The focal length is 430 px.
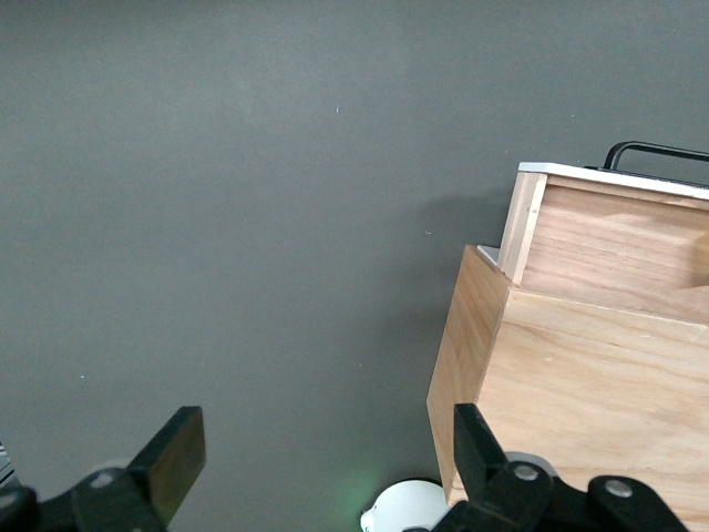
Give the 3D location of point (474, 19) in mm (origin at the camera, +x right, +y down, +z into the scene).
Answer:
(144, -311, 526)

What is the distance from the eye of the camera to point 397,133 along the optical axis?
0.565 metres

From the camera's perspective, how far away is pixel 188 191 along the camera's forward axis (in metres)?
0.597

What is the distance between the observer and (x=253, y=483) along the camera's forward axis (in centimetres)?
72.3

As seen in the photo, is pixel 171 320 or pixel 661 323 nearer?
pixel 661 323

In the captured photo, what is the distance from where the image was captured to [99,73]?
56.1 cm

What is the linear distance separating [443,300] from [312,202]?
234 millimetres

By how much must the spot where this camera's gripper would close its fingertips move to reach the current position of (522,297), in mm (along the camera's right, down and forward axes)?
(164, -37, 235)

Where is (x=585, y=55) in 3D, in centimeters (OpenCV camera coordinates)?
(28.5, -26.9, 53.2)

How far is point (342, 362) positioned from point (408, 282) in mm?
161

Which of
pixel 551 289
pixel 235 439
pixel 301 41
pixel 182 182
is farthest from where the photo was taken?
pixel 235 439

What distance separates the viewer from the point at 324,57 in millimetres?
545

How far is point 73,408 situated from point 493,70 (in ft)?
2.673

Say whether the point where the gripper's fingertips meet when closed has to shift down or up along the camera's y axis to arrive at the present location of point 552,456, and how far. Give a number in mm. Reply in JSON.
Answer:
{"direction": "down", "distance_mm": 130}

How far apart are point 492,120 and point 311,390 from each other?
0.470m

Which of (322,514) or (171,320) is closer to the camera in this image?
(171,320)

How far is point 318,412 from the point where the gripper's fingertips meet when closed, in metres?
0.545

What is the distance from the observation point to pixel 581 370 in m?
0.416

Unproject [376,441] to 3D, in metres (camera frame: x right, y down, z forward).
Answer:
(0.029, 0.276, 0.691)

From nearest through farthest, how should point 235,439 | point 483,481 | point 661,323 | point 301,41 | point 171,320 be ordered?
point 483,481, point 661,323, point 301,41, point 171,320, point 235,439

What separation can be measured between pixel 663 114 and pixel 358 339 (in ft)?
1.656

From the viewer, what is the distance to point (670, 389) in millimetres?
417

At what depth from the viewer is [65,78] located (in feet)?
1.853

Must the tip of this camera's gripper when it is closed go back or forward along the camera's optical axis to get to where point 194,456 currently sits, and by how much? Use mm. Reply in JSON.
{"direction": "back", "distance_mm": 20}

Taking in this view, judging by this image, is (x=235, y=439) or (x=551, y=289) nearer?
(x=551, y=289)

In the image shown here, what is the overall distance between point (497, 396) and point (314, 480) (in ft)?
1.392

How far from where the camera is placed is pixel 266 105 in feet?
1.847
